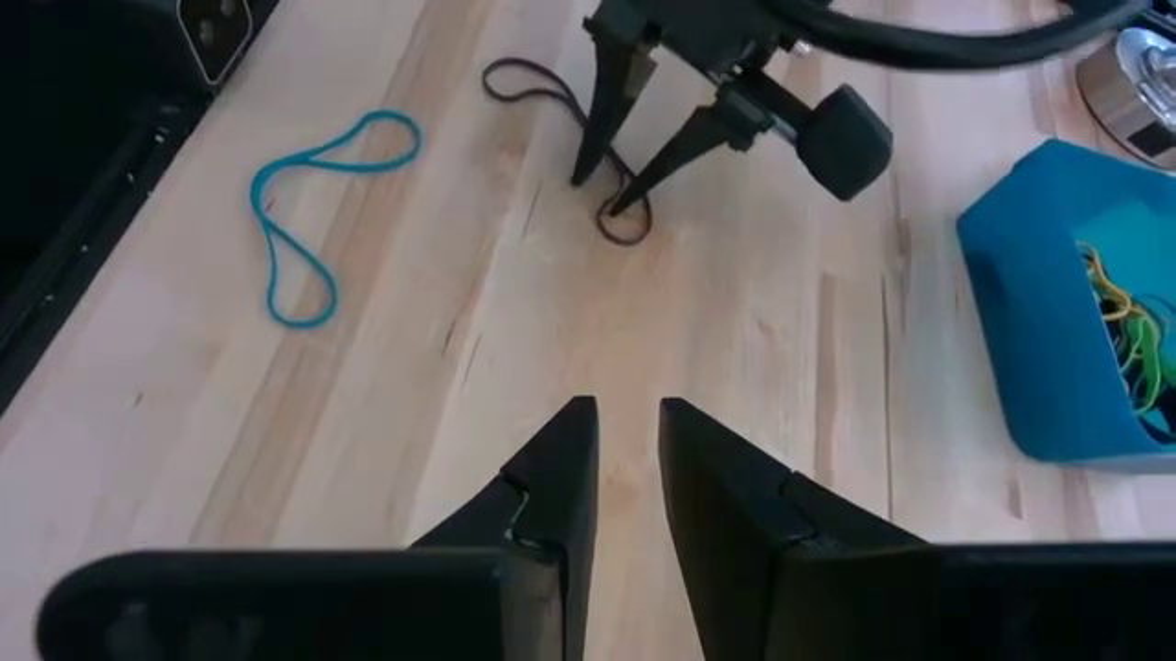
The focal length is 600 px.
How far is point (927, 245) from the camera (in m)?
0.379
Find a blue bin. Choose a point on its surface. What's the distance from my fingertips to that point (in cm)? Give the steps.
Where the fingertips would meet: pixel (643, 428), depth ≈ 10.9 cm
Blue bin: pixel (1042, 364), depth ≈ 32.3 cm
Forward = object depth - fingertip depth = 32.3 - 10.9 = 21.4 cm
Right of the fingertips ≈ 23.9 cm
Down from the fingertips ≈ 0.2 cm
Straight-line distance = √(forward² + right² + down²) = √(21.4² + 23.9² + 0.2²) = 32.1 cm
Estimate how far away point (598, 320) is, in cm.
28.6
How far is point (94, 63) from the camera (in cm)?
25.5
